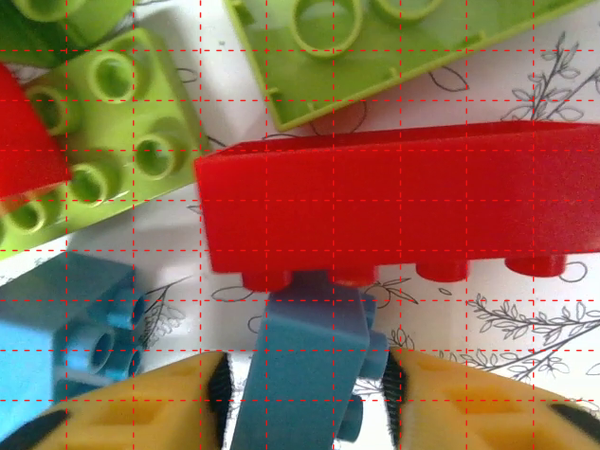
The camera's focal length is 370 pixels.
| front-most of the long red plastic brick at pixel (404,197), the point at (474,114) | The long red plastic brick at pixel (404,197) |
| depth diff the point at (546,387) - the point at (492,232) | 4.3cm |
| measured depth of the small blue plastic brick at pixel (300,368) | 6.9cm |
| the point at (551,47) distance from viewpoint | 7.5cm |
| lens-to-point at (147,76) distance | 7.3cm |
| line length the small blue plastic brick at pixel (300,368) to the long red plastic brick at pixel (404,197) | 3.7cm |
